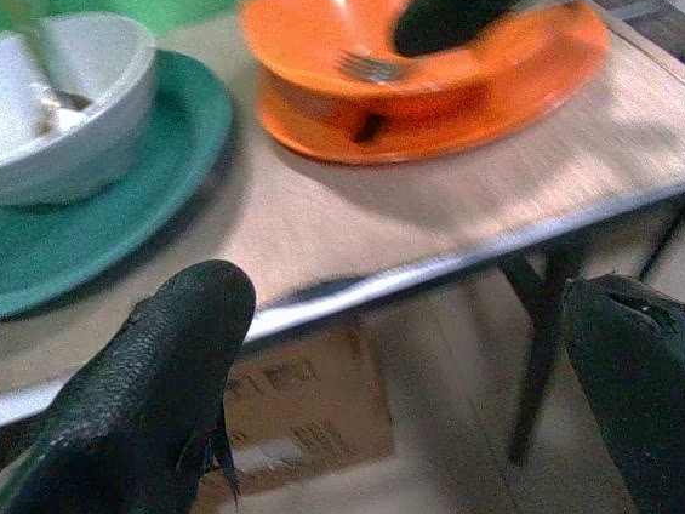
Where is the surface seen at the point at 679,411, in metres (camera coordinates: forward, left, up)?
(0.065, -0.045, -0.021)

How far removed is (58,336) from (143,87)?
0.443 ft

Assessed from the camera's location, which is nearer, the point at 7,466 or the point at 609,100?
the point at 7,466

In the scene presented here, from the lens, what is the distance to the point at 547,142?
0.839 ft

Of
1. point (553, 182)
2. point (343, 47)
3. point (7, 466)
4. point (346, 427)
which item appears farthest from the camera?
point (346, 427)

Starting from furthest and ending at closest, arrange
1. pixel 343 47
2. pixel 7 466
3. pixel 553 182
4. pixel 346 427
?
pixel 346 427 → pixel 343 47 → pixel 553 182 → pixel 7 466

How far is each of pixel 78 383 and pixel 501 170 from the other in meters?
0.229

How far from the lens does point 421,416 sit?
2.663 ft

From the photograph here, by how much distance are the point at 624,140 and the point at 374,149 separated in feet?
0.428

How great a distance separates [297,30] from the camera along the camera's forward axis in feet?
0.986

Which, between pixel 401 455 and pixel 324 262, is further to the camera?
pixel 401 455

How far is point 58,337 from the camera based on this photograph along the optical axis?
24.5 centimetres

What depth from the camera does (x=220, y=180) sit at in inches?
11.32

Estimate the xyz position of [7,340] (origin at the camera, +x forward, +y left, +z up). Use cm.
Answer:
(25.0, 16.5, -4.1)

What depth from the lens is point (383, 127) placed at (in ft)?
0.877

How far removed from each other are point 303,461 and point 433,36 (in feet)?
2.374

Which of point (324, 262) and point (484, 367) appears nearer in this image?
point (324, 262)

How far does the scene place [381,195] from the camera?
25.7cm

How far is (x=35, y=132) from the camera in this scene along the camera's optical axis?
0.309 meters

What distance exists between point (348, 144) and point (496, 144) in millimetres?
80

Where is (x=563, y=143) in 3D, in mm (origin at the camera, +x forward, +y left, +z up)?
(254, -116, 60)

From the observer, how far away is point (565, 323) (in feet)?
0.321

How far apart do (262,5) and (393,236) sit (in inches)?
6.47
